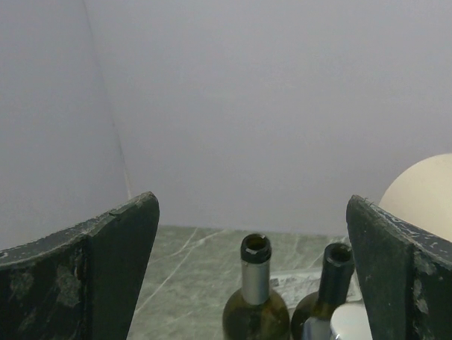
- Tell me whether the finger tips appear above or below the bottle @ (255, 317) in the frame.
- above
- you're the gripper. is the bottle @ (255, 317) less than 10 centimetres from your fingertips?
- no
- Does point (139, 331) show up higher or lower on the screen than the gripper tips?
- lower
